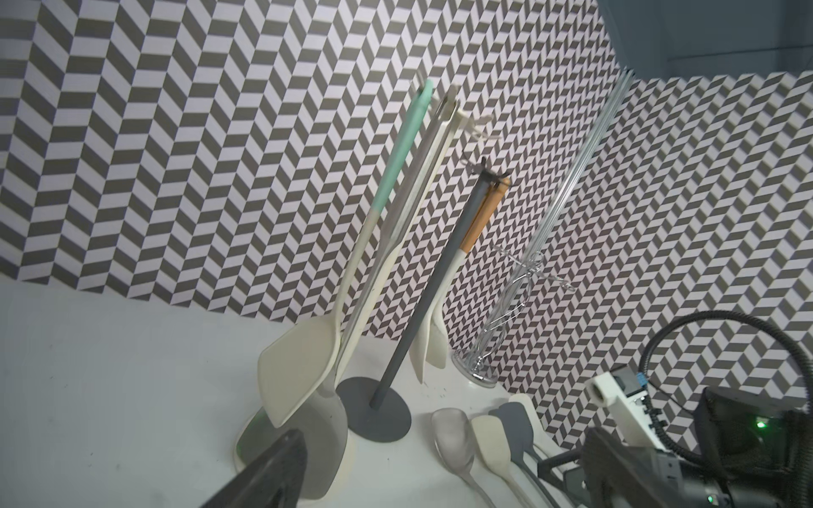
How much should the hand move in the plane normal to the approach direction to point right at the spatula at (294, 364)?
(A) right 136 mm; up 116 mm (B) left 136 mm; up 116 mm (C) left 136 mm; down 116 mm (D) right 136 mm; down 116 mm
C
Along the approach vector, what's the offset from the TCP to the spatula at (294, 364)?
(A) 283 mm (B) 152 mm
B
